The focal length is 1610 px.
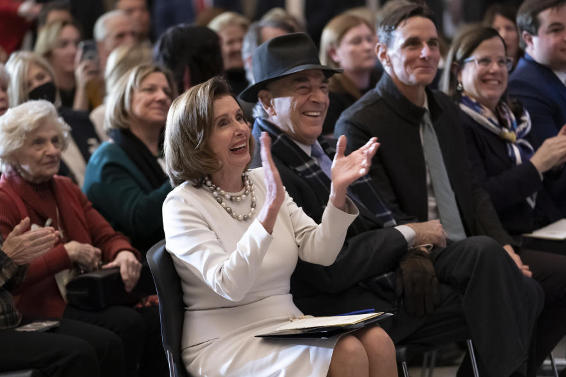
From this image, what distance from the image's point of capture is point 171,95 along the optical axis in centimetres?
804

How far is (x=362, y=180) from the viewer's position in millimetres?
6146

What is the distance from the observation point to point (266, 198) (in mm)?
4570

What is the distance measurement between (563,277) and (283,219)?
1.80 metres

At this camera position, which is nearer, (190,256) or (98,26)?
(190,256)

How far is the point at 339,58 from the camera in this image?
10082mm

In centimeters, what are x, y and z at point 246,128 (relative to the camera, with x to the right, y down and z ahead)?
(-11, -19, 503)

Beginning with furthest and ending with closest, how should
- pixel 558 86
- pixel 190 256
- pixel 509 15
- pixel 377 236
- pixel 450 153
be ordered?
pixel 509 15, pixel 558 86, pixel 450 153, pixel 377 236, pixel 190 256

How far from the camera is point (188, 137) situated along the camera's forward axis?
4.91 meters

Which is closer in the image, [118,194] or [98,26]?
[118,194]

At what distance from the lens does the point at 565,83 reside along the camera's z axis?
8.35 m

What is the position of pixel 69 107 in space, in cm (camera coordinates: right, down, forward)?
(-139, -53, 1042)

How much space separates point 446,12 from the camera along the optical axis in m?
15.1

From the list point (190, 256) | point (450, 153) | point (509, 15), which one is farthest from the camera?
point (509, 15)

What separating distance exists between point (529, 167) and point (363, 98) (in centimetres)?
91

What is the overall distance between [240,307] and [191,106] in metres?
0.63

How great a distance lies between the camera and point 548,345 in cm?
643

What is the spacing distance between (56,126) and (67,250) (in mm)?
613

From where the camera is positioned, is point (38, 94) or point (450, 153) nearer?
point (450, 153)

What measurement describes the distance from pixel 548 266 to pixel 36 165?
2.12 m

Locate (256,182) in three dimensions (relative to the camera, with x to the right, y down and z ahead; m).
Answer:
(-0.09, -0.02, 5.28)

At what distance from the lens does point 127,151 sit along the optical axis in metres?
7.50

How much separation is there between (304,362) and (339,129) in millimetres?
2183
